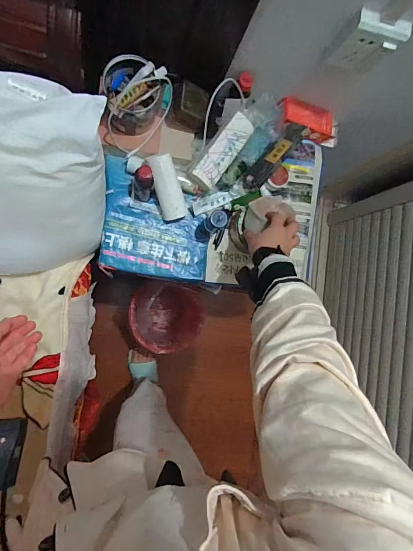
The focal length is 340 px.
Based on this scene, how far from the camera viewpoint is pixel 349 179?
120.1cm

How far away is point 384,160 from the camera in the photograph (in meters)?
1.055

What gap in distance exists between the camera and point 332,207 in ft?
4.264

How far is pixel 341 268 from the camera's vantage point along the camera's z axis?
1.199 meters

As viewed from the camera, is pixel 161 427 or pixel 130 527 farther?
pixel 161 427

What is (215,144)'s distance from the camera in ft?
2.217

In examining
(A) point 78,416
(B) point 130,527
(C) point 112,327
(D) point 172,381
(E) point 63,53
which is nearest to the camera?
(B) point 130,527

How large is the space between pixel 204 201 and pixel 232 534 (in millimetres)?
589

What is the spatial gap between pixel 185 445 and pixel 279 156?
61.2 cm

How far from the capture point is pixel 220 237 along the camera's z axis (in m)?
0.743

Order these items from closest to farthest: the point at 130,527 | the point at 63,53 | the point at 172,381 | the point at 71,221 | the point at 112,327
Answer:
the point at 130,527 → the point at 63,53 → the point at 71,221 → the point at 112,327 → the point at 172,381

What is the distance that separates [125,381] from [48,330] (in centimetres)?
57.3

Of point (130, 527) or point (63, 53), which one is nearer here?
point (130, 527)

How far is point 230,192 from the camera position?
0.728 meters

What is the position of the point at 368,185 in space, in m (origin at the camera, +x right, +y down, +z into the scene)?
(0.533, -0.294, 1.143)

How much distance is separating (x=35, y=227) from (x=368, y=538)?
634 millimetres

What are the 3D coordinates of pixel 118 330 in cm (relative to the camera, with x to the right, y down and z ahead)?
(-32.7, 20.2, 123.6)

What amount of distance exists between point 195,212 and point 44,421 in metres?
0.564

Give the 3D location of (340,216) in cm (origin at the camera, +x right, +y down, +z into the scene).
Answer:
(49.5, -21.9, 128.3)

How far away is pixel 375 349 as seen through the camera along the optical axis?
1012 mm

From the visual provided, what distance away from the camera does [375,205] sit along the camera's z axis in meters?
1.136

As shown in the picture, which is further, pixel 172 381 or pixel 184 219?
pixel 172 381

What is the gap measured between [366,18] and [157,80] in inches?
12.90
